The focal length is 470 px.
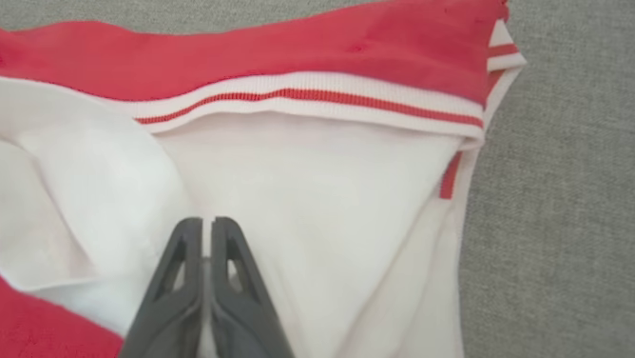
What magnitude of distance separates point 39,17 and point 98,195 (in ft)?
0.54

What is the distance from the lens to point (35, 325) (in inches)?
5.24

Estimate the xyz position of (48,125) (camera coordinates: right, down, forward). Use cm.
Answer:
(-7.7, -1.6, 12.3)

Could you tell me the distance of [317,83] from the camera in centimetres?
13.5

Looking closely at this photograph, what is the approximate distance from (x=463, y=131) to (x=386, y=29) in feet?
0.14

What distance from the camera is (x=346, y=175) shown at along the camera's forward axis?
5.06 inches

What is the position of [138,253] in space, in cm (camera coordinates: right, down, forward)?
(-4.2, 1.8, 10.5)

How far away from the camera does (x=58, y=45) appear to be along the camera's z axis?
178 millimetres

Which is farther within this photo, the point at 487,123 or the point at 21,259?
the point at 487,123

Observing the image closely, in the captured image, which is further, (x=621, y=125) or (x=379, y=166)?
(x=621, y=125)

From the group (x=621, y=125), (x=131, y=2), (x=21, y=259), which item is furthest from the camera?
(x=131, y=2)

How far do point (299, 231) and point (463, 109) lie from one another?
5.7cm

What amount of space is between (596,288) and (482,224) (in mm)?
30

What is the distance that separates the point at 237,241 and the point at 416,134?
0.07m

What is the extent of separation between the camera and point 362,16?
0.516ft

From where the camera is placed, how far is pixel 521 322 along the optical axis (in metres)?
0.13

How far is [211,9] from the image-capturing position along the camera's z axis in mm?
207

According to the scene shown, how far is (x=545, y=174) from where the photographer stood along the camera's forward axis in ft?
0.49

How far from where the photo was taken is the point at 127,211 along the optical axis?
111 mm

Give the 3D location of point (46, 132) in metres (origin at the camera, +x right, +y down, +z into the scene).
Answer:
(-0.078, -0.014, 0.123)

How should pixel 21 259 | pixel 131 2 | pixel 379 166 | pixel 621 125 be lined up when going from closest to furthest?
1. pixel 21 259
2. pixel 379 166
3. pixel 621 125
4. pixel 131 2

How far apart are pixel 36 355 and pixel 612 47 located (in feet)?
0.70

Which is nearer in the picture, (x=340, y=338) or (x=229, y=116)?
(x=340, y=338)
